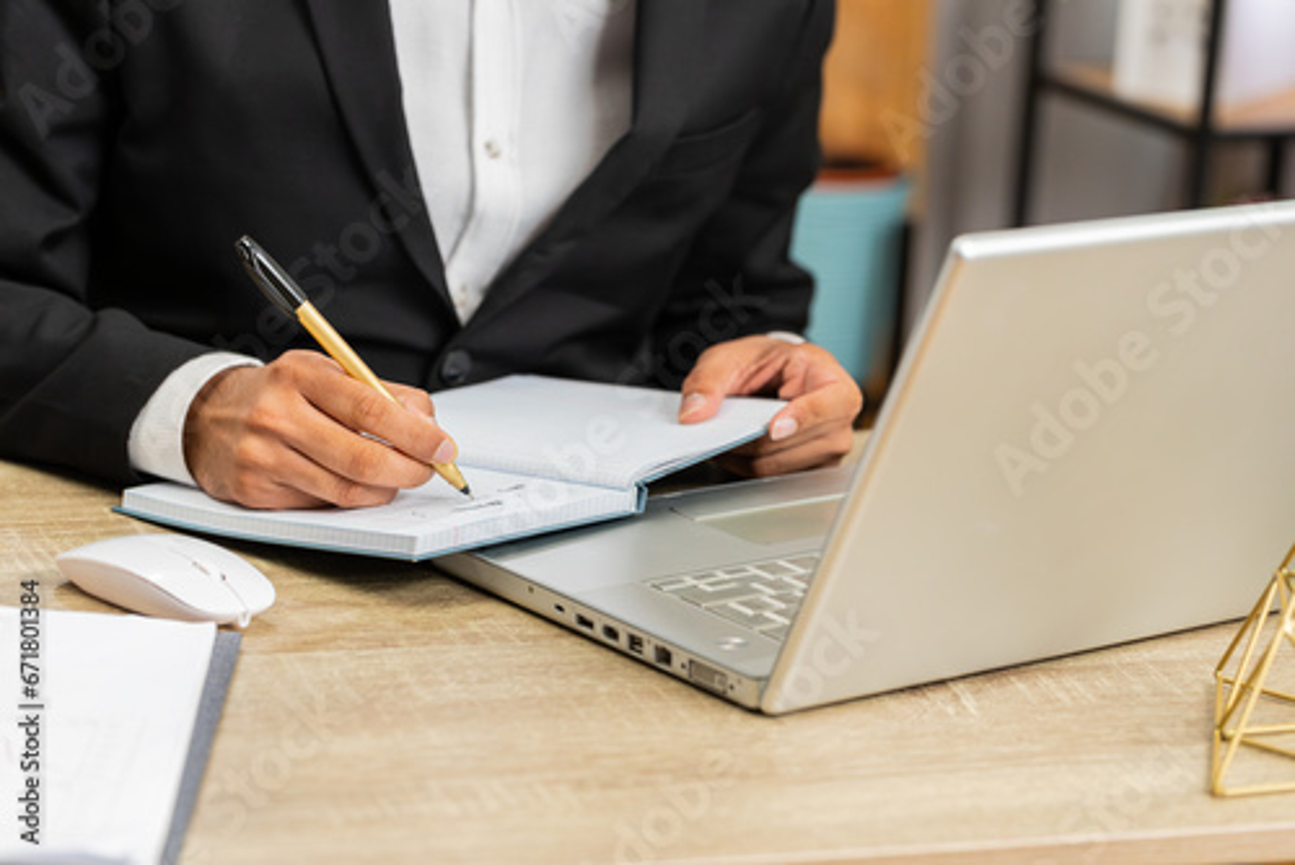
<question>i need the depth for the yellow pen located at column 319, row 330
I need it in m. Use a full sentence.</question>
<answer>The yellow pen located at column 319, row 330 lies at roughly 1.008 m from the camera.</answer>
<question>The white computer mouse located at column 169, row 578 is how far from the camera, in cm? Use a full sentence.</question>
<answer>Seen from the camera, the white computer mouse located at column 169, row 578 lies at a depth of 92.2 cm.</answer>
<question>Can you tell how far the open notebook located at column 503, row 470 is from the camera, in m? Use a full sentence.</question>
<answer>From the viewpoint of this photo, the open notebook located at column 503, row 470 is 1.044 m away.</answer>
